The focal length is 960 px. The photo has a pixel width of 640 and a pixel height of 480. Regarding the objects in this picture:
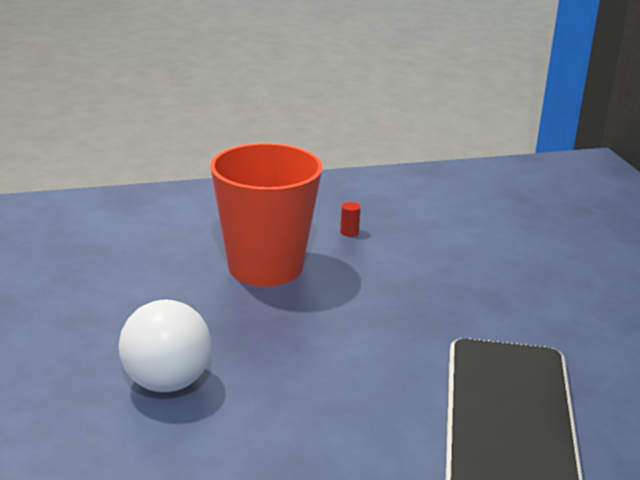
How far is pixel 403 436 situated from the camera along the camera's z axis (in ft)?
1.877

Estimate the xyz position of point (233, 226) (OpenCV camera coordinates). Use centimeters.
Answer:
(-6.3, -1.0, 69.4)

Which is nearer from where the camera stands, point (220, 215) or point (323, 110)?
point (220, 215)

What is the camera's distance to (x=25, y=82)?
3428 millimetres

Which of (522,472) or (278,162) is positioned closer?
(522,472)

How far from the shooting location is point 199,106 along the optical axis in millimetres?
3280

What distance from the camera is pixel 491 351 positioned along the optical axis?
2.095 feet

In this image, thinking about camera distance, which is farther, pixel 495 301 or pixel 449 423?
pixel 495 301

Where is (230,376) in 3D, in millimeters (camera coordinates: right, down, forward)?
(-58, 88, 618)

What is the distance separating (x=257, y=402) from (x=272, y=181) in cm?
20.9

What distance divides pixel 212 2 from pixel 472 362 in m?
4.073

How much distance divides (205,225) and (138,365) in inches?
9.60

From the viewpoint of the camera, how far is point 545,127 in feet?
7.675

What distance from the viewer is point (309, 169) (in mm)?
723

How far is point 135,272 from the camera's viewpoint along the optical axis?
0.728 metres

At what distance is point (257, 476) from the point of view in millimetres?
537

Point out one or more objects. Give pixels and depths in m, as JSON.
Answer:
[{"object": "ball", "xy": [165, 346], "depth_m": 0.568}]

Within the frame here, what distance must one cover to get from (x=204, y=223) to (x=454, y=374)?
0.922ft
